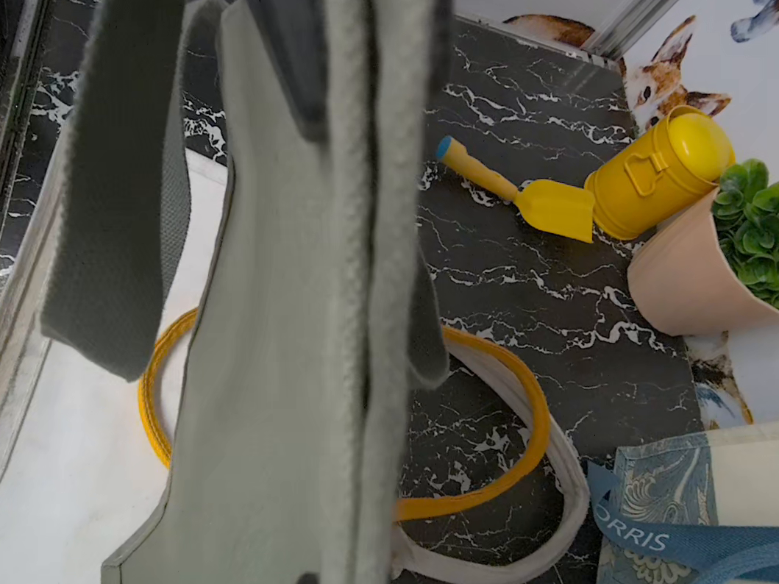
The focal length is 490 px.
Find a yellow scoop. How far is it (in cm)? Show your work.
Pixel: (555, 206)
Edges: (445, 164), (593, 221)
Apparent size = √((593 − 445)² + (221 − 164)²) = 159 px
Physical size ≈ 18.3 cm
Depth = focal length × physical size ÷ apparent size = 490 × 18.3 ÷ 159 = 56.4 cm
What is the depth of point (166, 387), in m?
0.352
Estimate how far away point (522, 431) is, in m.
0.467
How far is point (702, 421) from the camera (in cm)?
54.4
